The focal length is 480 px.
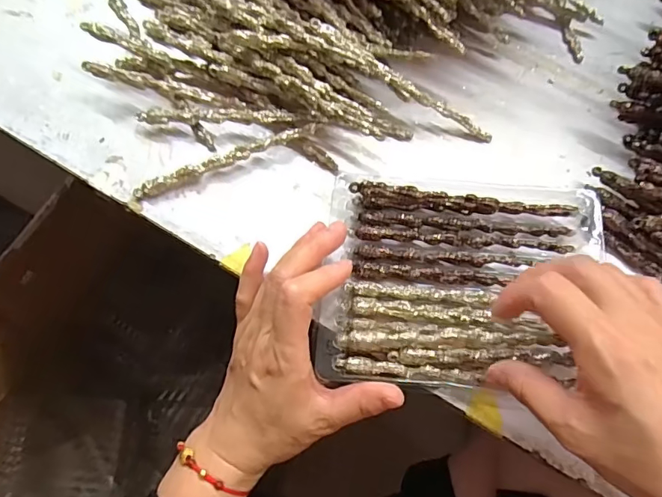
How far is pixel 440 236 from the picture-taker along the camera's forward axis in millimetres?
329

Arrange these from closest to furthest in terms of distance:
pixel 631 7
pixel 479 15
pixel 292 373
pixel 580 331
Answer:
pixel 580 331
pixel 292 373
pixel 479 15
pixel 631 7

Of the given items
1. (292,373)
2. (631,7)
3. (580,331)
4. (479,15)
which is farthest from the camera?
(631,7)

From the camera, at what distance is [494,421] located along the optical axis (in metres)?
0.300

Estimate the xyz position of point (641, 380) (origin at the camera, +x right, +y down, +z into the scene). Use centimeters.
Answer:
(13.8, 5.9, 20.7)

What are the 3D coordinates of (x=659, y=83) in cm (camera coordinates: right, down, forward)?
(22.3, -11.2, 31.5)

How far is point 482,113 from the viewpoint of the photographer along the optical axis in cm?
37.5

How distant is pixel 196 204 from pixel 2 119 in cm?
16.9

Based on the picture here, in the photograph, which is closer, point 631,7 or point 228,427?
point 228,427

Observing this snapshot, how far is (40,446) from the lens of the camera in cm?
71.3

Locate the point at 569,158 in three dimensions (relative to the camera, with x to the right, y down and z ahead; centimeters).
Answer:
(18.5, -7.0, 36.3)

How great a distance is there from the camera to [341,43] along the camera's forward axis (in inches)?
13.29

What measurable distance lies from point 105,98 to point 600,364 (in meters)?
0.384

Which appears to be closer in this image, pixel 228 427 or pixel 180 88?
pixel 228 427

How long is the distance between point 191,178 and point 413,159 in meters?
0.164

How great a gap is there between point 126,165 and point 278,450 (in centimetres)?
23.2

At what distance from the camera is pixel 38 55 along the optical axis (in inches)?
15.71

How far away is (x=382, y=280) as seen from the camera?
32.7 centimetres

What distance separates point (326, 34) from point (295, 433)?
0.265 meters

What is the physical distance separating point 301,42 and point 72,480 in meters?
0.711

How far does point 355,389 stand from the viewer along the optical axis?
286mm

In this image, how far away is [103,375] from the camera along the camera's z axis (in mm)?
734

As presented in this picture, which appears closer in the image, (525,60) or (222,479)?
(222,479)
